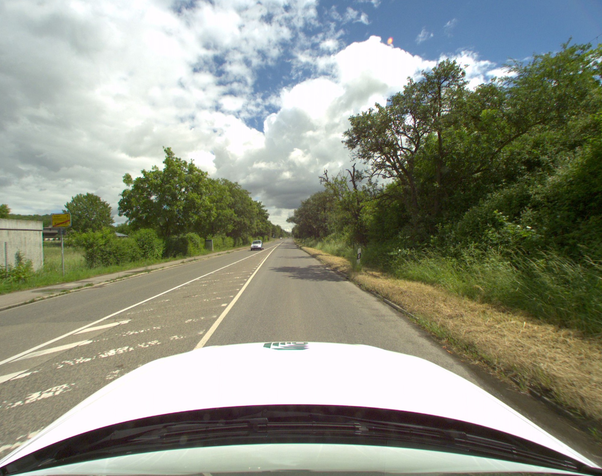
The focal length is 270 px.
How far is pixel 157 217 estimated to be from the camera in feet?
78.5

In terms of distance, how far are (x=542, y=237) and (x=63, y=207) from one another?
85.0 m

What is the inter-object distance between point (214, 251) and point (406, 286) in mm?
30816

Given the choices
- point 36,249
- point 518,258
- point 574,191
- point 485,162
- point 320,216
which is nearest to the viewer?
point 574,191

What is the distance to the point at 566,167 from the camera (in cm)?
767

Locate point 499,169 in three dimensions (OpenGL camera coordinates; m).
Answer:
(8.62, 2.93, -12.64)

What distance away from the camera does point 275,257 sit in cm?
2245

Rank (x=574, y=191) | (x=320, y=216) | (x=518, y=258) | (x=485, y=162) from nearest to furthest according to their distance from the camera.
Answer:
(x=574, y=191)
(x=518, y=258)
(x=485, y=162)
(x=320, y=216)

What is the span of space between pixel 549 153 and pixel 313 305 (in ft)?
37.0

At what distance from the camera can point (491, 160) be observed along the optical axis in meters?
11.5

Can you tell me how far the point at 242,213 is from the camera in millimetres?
57483

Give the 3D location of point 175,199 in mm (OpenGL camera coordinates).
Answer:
(-11761, 3537, -24771)

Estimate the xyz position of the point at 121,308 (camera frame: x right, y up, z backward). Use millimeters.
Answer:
(-4245, -1649, -6167)

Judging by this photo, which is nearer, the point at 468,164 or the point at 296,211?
the point at 468,164

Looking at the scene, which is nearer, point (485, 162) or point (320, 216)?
point (485, 162)

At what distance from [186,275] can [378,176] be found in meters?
10.8

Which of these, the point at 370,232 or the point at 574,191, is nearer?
the point at 574,191

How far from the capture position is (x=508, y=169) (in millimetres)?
11655

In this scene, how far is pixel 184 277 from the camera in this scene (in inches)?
454

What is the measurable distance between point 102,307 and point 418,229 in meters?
11.6

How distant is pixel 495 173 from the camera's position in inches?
477

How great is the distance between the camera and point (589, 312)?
4.58 metres

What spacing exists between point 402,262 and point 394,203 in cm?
568
